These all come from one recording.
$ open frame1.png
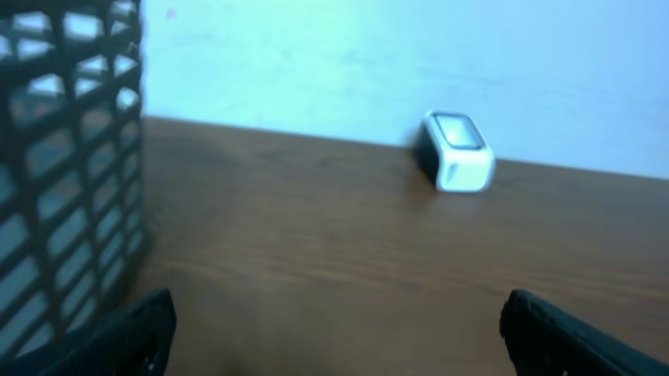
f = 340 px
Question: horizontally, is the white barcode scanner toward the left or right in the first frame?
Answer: Right.

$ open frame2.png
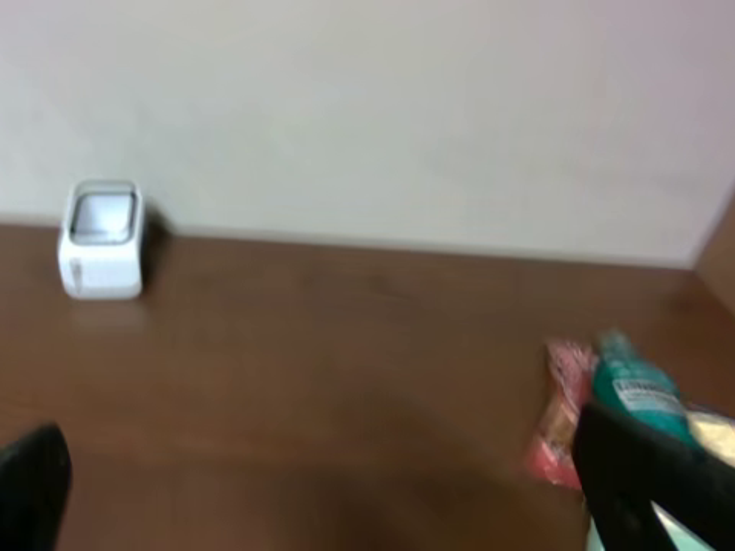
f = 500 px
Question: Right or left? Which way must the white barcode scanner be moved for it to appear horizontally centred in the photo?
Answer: Right.

